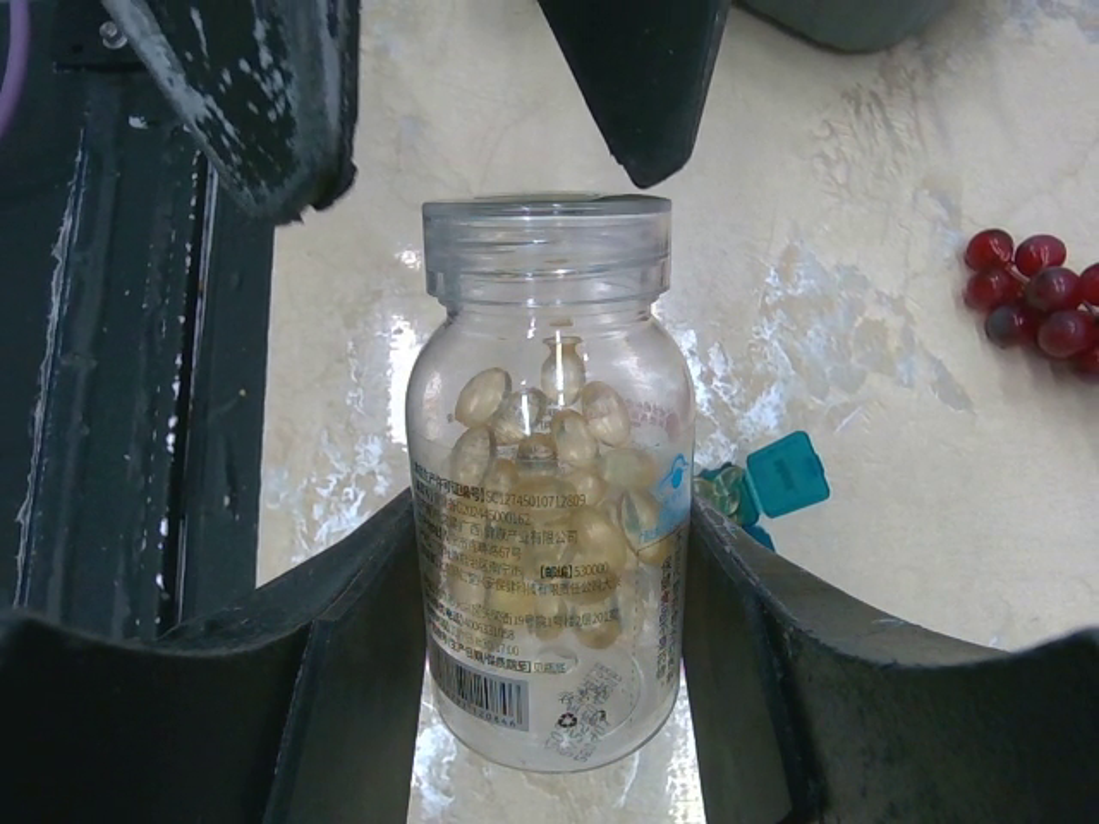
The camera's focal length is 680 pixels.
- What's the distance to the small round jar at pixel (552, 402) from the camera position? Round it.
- roughly 0.10 metres
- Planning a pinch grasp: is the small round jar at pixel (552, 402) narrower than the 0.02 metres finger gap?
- no
